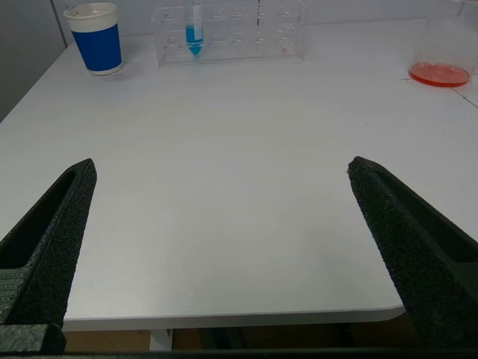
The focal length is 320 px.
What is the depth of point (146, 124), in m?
0.395
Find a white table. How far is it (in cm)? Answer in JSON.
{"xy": [209, 189], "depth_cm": 30.1}
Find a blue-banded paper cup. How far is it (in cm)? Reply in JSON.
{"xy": [97, 37], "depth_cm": 47.5}
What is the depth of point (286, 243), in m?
0.249
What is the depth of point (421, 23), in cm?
60.1
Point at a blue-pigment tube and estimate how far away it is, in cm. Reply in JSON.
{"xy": [194, 30], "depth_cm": 51.0}
